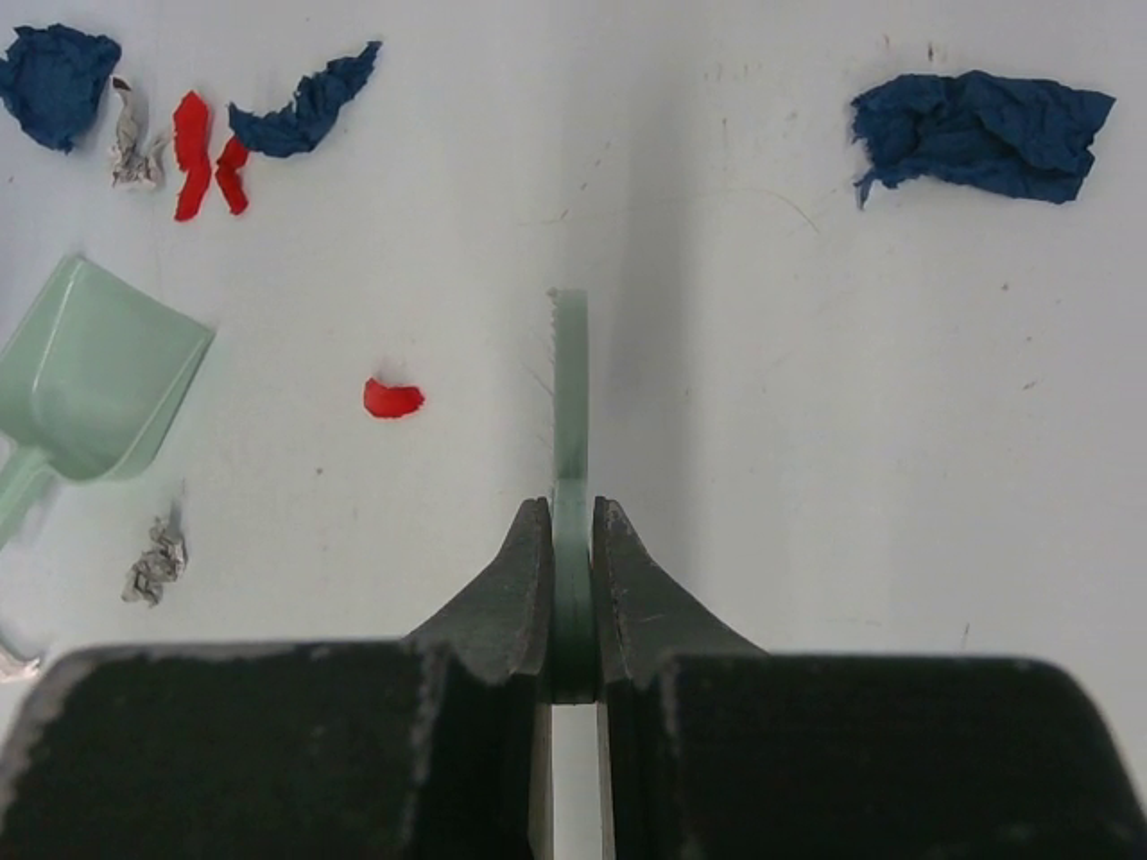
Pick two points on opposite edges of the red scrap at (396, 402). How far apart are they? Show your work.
Real size ≈ 3.3 cm
Opposite edges: (364, 396), (421, 407)
Size in pixels = √((421 − 364)² + (407 − 396)²) = 58 px
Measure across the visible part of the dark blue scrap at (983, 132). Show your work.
Real size ≈ 5.4 cm
Opposite edges: (983, 72), (984, 188)
Size in pixels = √((984 − 983)² + (188 − 72)²) = 116 px
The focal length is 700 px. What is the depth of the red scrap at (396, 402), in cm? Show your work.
Distance from the camera = focal length × real size / size in pixels = 700 × 3.3 / 58 = 39.8 cm
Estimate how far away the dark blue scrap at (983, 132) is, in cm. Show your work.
Distance from the camera = focal length × real size / size in pixels = 700 × 5.4 / 116 = 32.6 cm
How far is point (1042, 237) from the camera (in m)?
0.33
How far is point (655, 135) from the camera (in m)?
0.39
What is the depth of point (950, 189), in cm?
34.4
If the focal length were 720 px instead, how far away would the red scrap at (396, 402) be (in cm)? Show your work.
Distance from the camera = focal length × real size / size in pixels = 720 × 3.3 / 58 = 41.0 cm
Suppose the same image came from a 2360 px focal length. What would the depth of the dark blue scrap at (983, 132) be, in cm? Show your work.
Distance from the camera = focal length × real size / size in pixels = 2360 × 5.4 / 116 = 109.9 cm
